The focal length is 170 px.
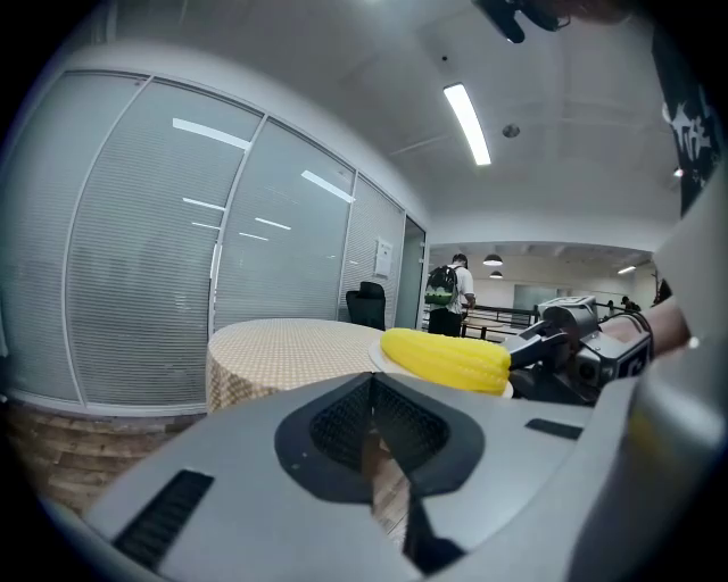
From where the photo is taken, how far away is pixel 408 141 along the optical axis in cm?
172.4

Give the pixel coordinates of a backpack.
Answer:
(443,289)

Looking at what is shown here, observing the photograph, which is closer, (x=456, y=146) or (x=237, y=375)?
(x=237, y=375)

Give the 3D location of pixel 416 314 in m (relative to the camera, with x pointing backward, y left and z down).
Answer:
(-2.626, -0.817, 0.359)

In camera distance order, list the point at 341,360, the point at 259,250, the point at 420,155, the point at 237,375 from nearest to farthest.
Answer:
the point at 237,375, the point at 341,360, the point at 259,250, the point at 420,155

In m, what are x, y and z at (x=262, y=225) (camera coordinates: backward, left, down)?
(-1.007, 0.686, -0.442)

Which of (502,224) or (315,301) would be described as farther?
(502,224)

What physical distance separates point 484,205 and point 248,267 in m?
3.164

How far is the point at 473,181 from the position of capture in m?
2.268

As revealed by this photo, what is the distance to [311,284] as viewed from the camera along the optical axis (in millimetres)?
1335

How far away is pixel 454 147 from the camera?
1.706 m

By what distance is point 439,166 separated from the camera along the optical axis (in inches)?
85.48

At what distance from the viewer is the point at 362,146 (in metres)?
1.536

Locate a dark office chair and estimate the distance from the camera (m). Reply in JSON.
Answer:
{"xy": [367, 302], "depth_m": 1.558}

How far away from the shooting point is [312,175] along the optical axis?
1209 mm

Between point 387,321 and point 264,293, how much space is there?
146.7 cm

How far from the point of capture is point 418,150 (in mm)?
1927

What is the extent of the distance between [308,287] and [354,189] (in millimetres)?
1054

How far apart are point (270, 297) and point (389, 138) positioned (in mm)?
2222
